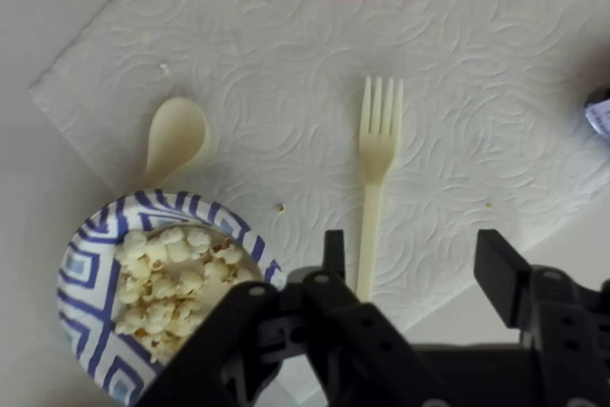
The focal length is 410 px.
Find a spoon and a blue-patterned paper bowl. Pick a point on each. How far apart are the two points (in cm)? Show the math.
Spoon: pixel (179, 140), depth ≈ 25.8 cm
Blue-patterned paper bowl: pixel (112, 356), depth ≈ 27.4 cm
Gap in the image plane ≈ 15.0 cm
Depth gap = 27.4 - 25.8 = 1.6 cm
Straight-line distance = sqrt(gap in the image plane^2 + depth gap^2) = sqrt(15.0^2 + 1.6^2) = 15.1 cm
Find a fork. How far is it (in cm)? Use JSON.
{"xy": [380, 125], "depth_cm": 24.8}
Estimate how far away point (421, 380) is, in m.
0.076
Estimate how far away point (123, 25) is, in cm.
26.2
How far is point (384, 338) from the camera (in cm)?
9.1
